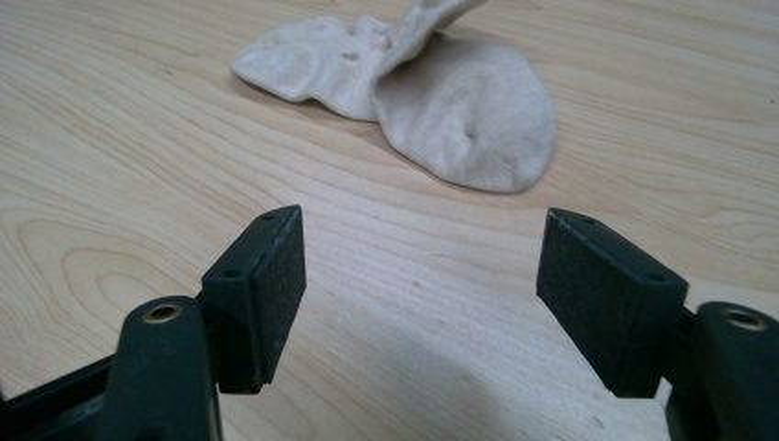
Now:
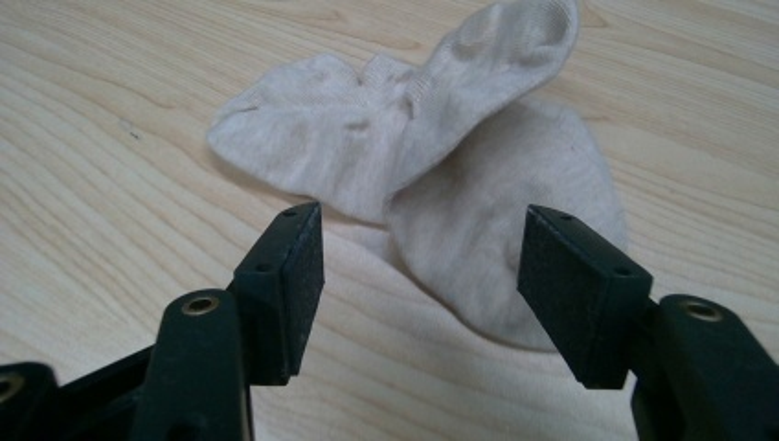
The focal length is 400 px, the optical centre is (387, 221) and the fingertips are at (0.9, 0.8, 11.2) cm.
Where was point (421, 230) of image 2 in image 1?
[400, 118]
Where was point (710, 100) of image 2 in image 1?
[619, 50]
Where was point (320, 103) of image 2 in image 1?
[321, 43]
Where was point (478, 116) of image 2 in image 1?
[429, 23]
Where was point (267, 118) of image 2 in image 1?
[279, 50]
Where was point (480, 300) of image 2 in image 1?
[445, 157]
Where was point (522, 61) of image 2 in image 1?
out of view
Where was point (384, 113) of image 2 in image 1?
[371, 52]
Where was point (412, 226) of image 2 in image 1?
[392, 115]
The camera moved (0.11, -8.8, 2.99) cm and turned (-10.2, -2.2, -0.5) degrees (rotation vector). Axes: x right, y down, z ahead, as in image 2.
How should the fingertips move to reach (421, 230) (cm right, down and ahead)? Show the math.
In image 1: (400, 118)
Lens distortion: small
Corrected for the turn = (400, 118) rotated by (10.2, 2.2, 0.5) degrees = (418, 37)
Parallax in y = 37 - 230 = -193 px
Pixels from centre = 37 - 221 = -184 px
Depth = (focal length · move down - pixels from centre · move ahead) / parallax = (400 · (-8.8) - (-184) · 2.99) / (-193) = (-3520 - (-550.16)) / (-193) = -2969.84 / (-193) = 15.4 cm
Right of the camera = (x - centre x) · depth / focal length = (421 - 387) · 15.4 / 400 = 1.3 cm
Down from the camera = (y - centre y) · depth / focal length = (230 - 221) · 15.4 / 400 = 0.3 cm
From the fingertips = (right, down, depth) - fingertips = (1.3, 0.3, 15.4) - (0.9, 0.8, 11.2) = (0.4, -0.5, 4.2) cm
Between the fingers? no
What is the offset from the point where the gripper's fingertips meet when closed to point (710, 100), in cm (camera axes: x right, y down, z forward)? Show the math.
In image 1: (619, 50)
Lens distortion: small
Corrected for the turn = (619, 50) rotated by (10.2, 2.2, 0.5) degrees = (667, -46)
Parallax in y = -46 - 100 = -146 px
Pixels from centre = -46 - 221 = -267 px
Depth = (focal length · move down - pixels from centre · move ahead) / parallax = (400 · (-8.8) - (-267) · 2.99) / (-146) = (-3520 - (-798.33)) / (-146) = -2721.67 / (-146) = 18.6 cm
Right of the camera ≈ 15.2 cm
Down from the camera ≈ -5.7 cm
From the fingertips = (right, down, depth) - fingertips = (15.2, -5.7, 18.6) - (0.9, 0.8, 11.2) = (14.3, -6.5, 7.4) cm
Between the fingers? no
